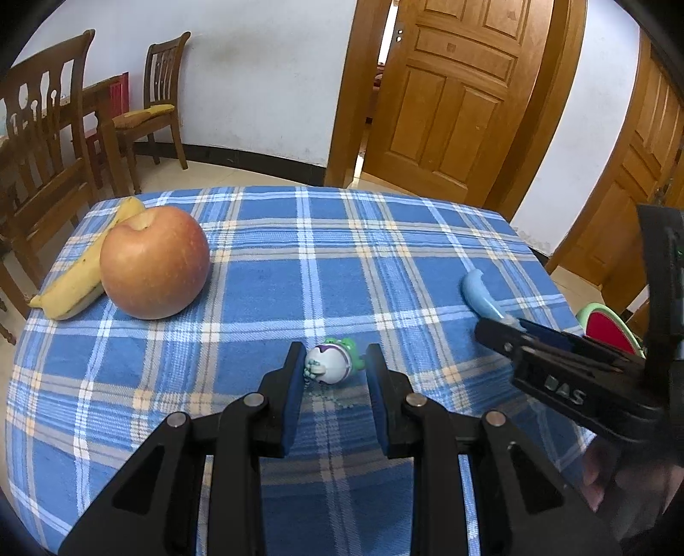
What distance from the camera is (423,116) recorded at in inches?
45.94

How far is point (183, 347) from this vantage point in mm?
132

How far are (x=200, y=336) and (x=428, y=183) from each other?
1518 mm

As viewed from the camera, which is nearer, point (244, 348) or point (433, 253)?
point (244, 348)

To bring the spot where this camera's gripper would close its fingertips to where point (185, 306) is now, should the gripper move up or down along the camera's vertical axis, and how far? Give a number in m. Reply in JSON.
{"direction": "up", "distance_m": 0.021}

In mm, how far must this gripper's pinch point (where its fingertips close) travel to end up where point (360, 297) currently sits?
59

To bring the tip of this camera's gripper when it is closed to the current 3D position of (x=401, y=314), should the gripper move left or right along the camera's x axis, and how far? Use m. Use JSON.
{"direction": "right", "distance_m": 0.043}

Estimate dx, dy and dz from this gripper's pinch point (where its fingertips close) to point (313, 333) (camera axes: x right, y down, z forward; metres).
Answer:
(-0.015, -0.004, 0.026)

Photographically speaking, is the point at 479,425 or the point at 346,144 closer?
the point at 479,425

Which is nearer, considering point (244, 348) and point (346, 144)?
point (244, 348)

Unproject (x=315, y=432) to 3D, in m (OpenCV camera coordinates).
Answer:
(-0.012, 0.075, 0.116)

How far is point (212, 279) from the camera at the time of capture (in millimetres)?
169

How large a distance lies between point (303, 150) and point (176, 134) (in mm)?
809

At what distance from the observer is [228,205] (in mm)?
227

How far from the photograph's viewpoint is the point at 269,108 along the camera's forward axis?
1096 millimetres

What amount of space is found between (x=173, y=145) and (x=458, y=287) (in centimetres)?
193.6

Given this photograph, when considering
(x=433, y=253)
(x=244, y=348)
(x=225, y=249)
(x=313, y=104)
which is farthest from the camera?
(x=313, y=104)

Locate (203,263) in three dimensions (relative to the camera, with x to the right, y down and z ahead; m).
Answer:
(-0.080, -0.012, 0.141)

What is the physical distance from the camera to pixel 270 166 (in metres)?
1.341

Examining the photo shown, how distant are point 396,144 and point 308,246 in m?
1.426

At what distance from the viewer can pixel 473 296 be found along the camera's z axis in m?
0.188

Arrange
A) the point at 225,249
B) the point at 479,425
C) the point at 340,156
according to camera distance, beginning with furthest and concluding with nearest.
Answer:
the point at 340,156 → the point at 225,249 → the point at 479,425

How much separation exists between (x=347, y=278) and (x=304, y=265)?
33mm

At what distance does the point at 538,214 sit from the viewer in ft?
3.302

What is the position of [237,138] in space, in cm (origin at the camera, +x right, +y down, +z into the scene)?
(-58.5, -82.8, 126.5)

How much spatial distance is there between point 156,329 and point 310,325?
100 millimetres

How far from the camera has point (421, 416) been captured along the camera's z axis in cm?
6.7
